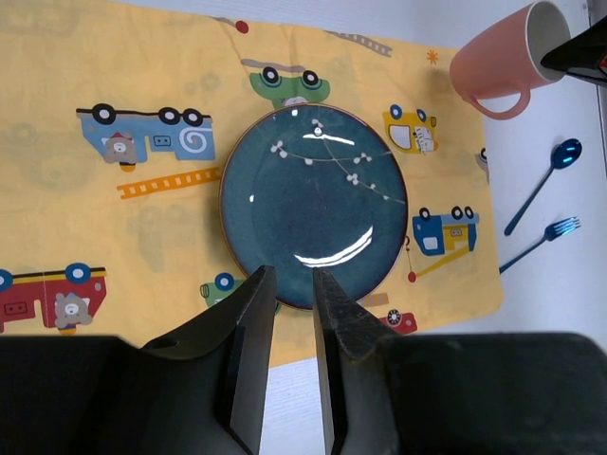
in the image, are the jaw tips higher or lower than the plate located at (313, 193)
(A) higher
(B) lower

B

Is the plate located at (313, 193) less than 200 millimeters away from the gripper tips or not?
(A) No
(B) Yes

A

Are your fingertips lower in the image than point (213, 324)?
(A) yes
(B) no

B

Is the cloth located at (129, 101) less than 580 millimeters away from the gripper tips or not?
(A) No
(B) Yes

B

